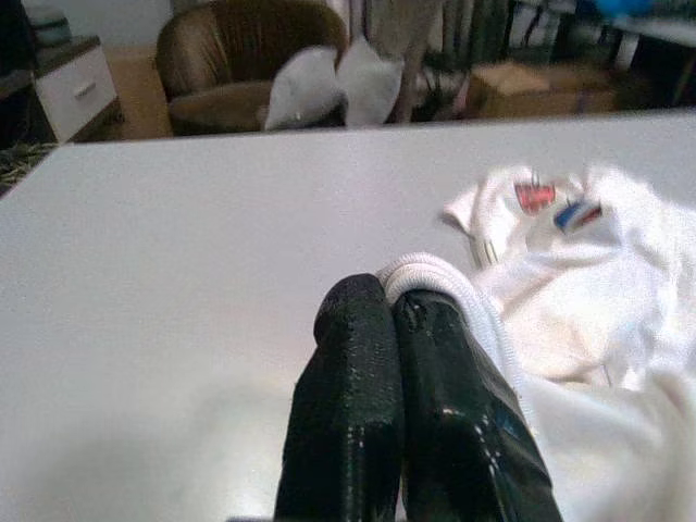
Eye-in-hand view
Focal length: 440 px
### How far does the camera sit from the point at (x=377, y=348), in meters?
about 0.068 m

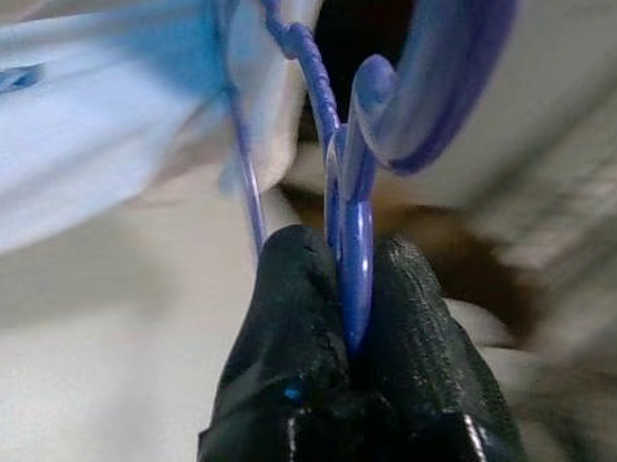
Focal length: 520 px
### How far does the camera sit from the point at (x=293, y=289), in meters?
about 0.071 m

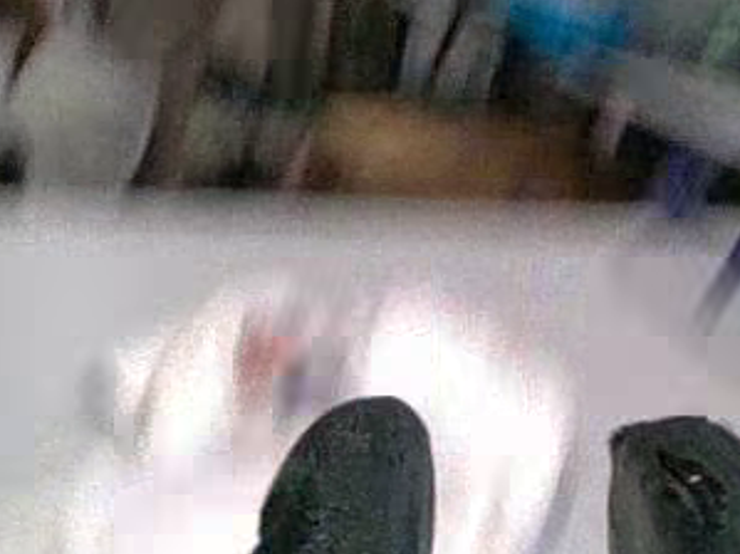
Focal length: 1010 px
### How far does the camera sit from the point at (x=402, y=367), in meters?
about 0.455 m

